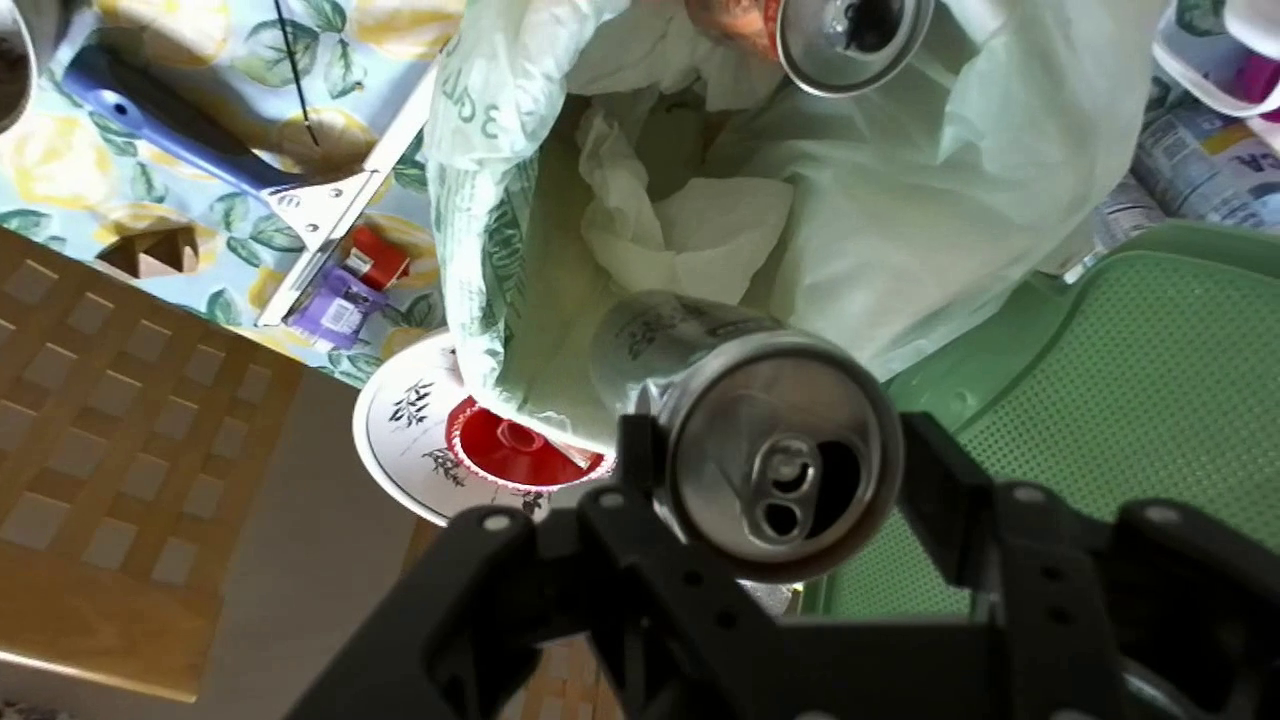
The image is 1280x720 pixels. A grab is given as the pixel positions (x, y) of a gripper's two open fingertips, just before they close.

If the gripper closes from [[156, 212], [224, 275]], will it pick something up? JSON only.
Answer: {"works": true}

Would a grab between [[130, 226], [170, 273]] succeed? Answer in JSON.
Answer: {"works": true}

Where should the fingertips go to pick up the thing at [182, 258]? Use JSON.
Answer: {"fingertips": [[131, 212], [194, 281]]}

